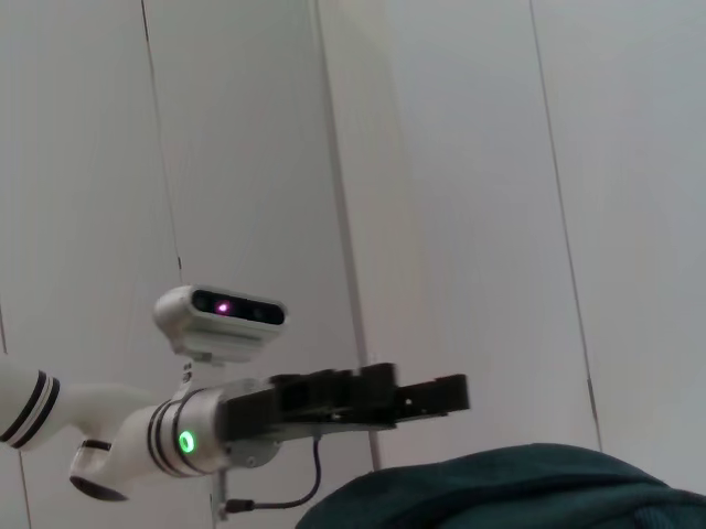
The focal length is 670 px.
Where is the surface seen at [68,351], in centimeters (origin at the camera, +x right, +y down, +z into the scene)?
(-58.1, 16.8, 134.5)

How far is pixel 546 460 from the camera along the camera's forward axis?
0.36 metres

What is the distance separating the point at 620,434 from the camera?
2.272 feet

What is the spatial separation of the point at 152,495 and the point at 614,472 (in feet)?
4.07

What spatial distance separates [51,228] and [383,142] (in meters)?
0.69

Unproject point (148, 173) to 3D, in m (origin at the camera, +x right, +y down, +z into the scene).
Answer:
(-0.425, -0.188, 1.348)

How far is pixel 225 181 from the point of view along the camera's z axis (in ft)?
4.48

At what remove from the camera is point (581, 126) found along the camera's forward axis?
652 millimetres

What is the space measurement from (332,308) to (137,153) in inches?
19.78

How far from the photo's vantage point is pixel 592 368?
714 mm

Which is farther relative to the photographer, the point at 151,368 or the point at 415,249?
the point at 151,368

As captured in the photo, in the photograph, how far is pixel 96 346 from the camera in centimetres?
135.2

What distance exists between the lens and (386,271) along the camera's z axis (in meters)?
1.21

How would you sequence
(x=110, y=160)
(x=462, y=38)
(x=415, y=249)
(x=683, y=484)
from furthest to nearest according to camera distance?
(x=110, y=160)
(x=415, y=249)
(x=462, y=38)
(x=683, y=484)

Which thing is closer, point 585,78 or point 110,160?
point 585,78

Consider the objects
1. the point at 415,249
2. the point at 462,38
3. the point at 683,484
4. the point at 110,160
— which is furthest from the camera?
the point at 110,160

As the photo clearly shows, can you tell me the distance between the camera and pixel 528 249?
2.540 ft

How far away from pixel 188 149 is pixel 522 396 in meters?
0.85

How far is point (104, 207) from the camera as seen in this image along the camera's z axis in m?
1.34

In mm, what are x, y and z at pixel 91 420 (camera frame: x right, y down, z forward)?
(-201, 115, 504)

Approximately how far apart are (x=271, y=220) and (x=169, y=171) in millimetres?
226

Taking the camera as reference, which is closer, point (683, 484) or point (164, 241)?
point (683, 484)

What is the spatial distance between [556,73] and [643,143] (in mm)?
132
